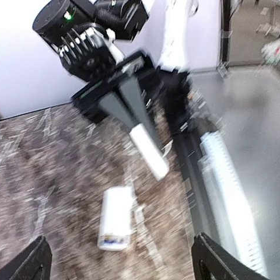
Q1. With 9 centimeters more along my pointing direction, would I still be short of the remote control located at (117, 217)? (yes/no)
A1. Yes.

